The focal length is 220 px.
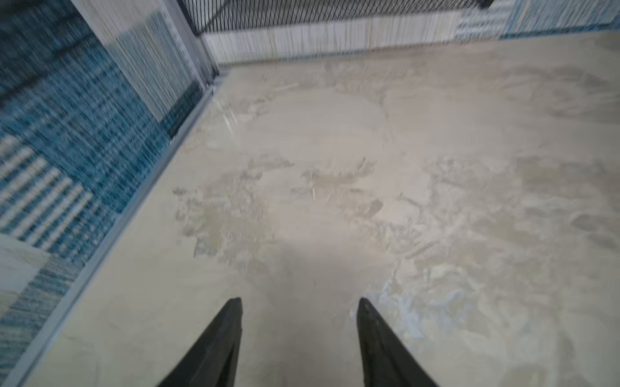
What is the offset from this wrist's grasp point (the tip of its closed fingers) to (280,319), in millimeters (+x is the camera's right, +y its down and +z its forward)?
(-11, 35, 56)

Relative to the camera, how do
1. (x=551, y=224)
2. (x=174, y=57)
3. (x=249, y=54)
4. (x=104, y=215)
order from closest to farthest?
(x=551, y=224)
(x=104, y=215)
(x=174, y=57)
(x=249, y=54)

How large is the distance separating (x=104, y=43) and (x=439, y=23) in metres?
0.474

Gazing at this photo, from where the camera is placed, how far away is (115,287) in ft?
0.607

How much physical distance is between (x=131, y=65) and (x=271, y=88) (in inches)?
7.80

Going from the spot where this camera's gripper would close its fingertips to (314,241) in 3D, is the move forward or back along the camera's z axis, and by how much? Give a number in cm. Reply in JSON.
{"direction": "forward", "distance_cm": 8.6}

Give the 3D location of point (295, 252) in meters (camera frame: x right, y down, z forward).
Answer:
(-0.002, 0.050, 0.177)

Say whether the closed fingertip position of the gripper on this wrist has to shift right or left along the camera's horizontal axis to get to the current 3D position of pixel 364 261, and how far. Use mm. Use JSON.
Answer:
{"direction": "right", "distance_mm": 51}

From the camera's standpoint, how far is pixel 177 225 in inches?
8.36

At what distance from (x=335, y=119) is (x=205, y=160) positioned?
0.542ft

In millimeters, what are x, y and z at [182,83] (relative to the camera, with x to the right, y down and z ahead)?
(-212, -179, 401)

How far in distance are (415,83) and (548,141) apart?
143 millimetres

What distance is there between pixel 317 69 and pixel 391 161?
0.684ft

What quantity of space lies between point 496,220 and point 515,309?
0.059 m

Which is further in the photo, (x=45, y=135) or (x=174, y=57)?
(x=174, y=57)

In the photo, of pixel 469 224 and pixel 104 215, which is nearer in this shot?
pixel 469 224

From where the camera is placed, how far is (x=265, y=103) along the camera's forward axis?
31.4 cm

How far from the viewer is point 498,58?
0.285 metres

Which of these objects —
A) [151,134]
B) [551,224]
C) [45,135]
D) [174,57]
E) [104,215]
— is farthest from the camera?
[174,57]

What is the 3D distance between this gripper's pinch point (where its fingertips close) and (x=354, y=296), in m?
0.073

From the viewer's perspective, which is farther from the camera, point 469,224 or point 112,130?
point 112,130

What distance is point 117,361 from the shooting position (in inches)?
5.99

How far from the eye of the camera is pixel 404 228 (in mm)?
174

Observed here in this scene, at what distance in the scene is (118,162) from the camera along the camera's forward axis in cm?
29.5

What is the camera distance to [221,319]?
0.075 meters

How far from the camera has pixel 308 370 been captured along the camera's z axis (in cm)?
13.2

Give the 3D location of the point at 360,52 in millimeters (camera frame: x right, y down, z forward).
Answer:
(110, -219, 378)
